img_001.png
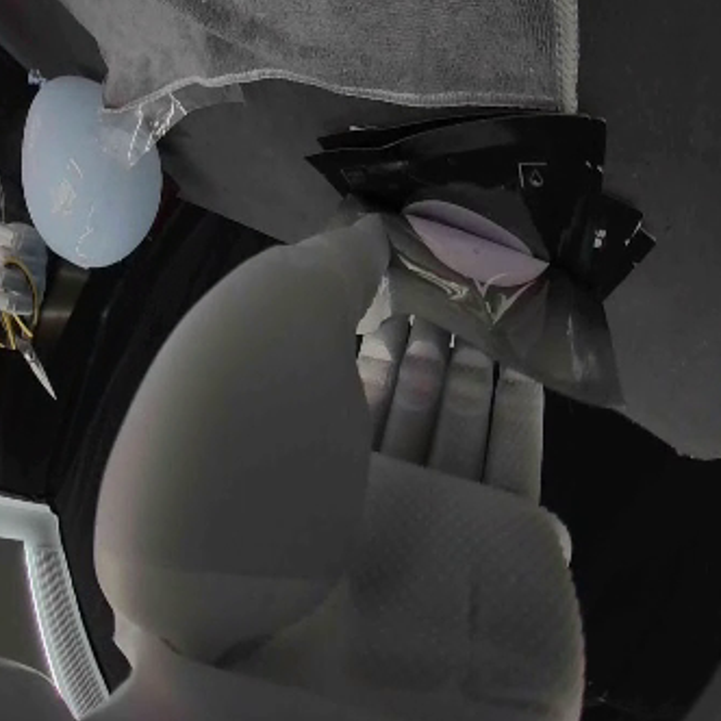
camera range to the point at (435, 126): 0.108 meters
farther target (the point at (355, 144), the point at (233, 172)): The point at (233, 172)
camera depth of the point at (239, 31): 0.095 meters
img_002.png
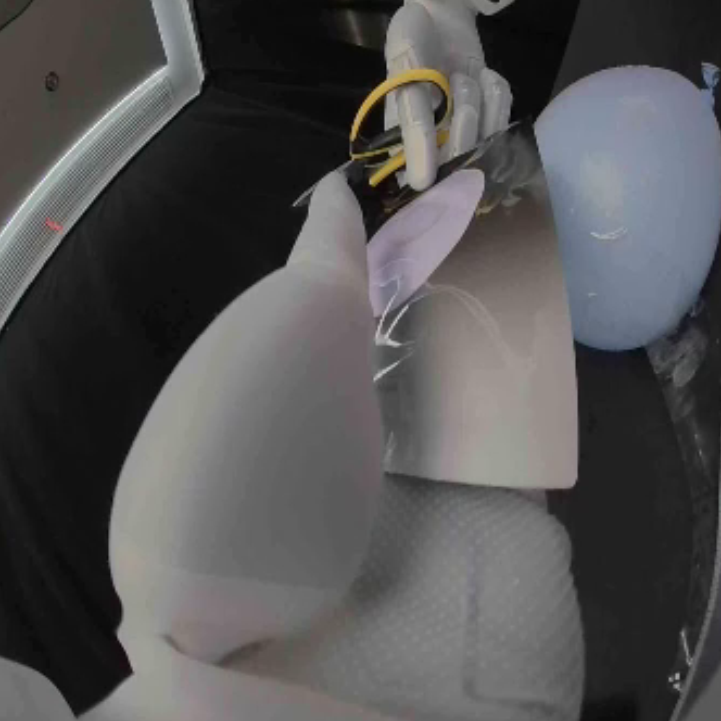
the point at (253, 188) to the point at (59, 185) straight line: 0.910 meters
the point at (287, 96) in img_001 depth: 0.140 meters
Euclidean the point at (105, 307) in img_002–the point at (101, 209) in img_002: 0.495 meters
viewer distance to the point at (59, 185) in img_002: 0.710 meters
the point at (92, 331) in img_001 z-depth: 1.037 meters
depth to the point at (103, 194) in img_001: 0.211 meters
